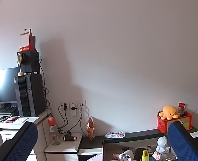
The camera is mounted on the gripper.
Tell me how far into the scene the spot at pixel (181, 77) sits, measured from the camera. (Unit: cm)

Somewhere near 156.2cm.

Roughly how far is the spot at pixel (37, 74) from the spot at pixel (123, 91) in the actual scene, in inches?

Roughly 34.1in.

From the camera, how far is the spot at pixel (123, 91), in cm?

The spot at pixel (123, 91) sits about 158.1cm away.

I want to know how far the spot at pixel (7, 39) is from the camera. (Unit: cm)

Close to 160.4cm.

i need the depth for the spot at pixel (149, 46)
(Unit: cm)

Roughly 156.4cm from the viewpoint.

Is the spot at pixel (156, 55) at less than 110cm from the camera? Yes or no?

No.

